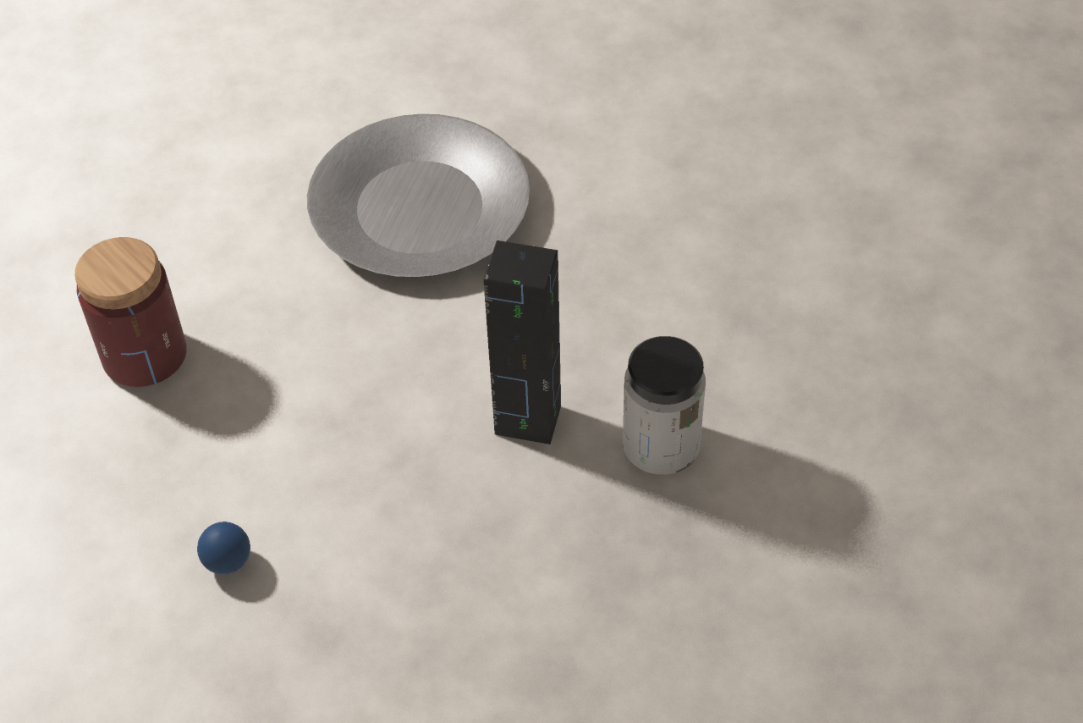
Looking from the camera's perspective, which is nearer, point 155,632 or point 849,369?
point 155,632

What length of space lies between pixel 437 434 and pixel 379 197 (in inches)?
10.23

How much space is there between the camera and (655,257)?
1.496 metres

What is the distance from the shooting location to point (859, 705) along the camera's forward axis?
48.65 inches

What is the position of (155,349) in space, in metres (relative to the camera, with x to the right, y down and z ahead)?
(-0.306, -0.010, 1.387)

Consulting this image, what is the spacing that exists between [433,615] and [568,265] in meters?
0.353

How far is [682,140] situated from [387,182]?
268mm

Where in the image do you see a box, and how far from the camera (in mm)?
(524, 340), 1281 mm

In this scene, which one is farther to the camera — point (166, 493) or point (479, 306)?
point (479, 306)

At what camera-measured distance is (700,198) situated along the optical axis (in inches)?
60.51

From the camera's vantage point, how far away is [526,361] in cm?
130.0

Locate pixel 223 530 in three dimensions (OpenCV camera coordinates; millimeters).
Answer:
(-234, 124, 1291)

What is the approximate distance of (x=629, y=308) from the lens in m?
1.462

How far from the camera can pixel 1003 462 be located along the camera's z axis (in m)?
1.359

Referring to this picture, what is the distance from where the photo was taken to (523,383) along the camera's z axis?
1.322 metres

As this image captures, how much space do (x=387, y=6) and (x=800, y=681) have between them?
80.1 cm

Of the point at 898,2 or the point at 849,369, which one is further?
the point at 898,2

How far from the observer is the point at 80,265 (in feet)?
4.438
